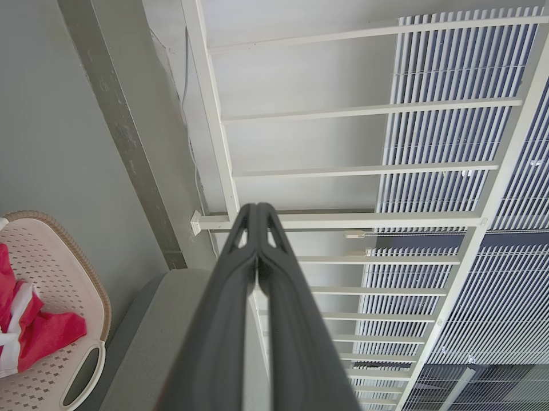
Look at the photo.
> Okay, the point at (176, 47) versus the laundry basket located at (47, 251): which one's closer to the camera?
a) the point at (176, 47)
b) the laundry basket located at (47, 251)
b
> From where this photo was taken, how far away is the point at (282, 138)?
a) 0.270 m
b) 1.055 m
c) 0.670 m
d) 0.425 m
b
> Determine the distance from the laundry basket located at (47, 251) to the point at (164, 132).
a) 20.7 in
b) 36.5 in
a
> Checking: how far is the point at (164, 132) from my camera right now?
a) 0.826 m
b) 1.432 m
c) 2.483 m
a
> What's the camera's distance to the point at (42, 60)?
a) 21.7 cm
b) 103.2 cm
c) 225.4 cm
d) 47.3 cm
d
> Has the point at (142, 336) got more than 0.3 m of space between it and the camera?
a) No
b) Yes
b
